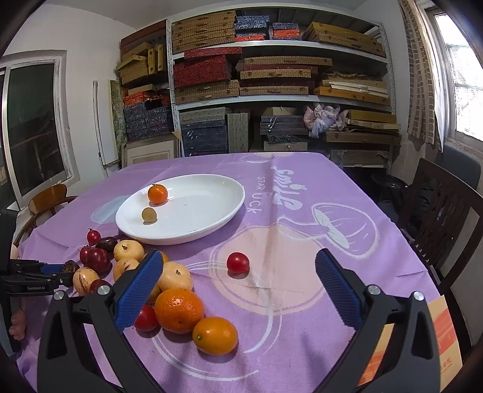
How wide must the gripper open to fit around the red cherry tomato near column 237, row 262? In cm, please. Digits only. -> 2.7
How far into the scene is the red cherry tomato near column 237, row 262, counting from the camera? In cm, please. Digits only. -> 20.9
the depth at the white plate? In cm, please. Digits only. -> 37.4
